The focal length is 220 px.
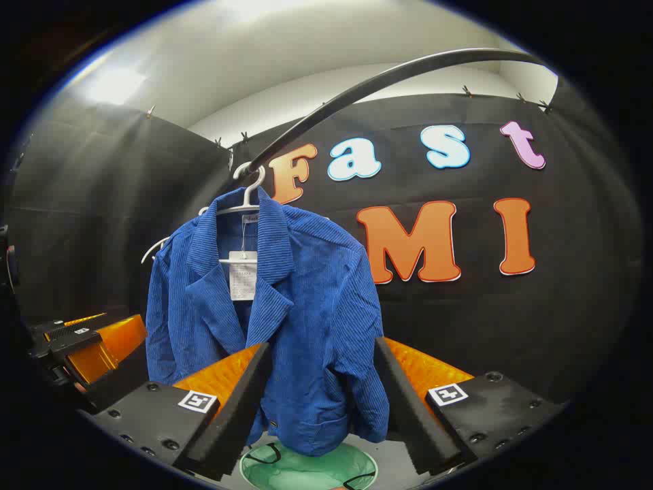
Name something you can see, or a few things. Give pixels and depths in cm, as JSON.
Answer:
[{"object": "jacket", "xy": [288, 319], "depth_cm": 30.3}]

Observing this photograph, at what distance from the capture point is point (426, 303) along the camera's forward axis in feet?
2.326

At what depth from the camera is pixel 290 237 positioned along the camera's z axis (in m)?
0.334

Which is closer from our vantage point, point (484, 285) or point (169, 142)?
point (484, 285)

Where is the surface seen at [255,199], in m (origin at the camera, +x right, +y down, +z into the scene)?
(-0.126, -0.094, 0.365)

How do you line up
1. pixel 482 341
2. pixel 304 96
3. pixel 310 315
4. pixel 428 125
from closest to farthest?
pixel 310 315 < pixel 482 341 < pixel 428 125 < pixel 304 96

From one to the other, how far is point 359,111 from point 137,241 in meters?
1.288

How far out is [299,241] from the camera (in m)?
0.336

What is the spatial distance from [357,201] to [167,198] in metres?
0.902

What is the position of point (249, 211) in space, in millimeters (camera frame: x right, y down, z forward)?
(-135, -67, 363)

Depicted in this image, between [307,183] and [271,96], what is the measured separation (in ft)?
4.233

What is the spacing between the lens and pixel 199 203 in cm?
96.7

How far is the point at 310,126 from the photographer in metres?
0.240

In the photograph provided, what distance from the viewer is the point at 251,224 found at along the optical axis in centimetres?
37.2

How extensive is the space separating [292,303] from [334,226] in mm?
149

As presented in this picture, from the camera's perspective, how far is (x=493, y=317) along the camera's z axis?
58.1 cm

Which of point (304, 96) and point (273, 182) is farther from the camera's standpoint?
point (304, 96)

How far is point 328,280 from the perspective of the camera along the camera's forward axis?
32.5 cm
